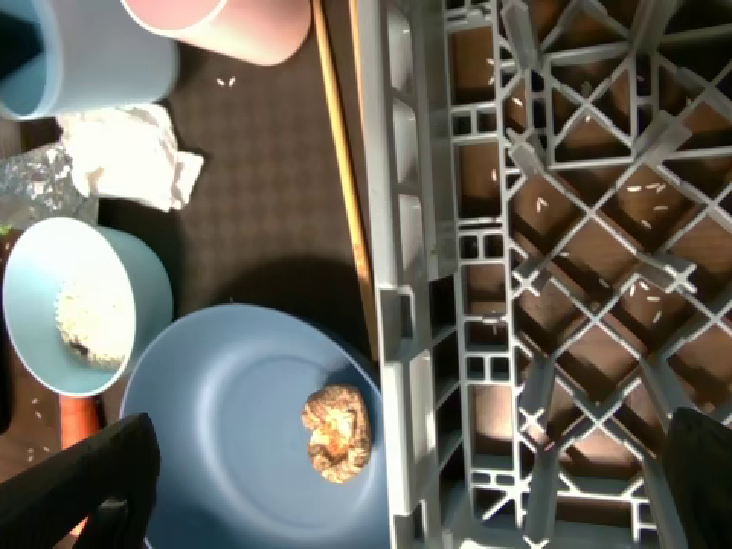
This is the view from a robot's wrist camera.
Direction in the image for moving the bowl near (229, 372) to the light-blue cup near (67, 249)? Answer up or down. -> up
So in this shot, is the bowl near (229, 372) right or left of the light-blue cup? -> right
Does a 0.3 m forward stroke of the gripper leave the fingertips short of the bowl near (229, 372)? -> No.
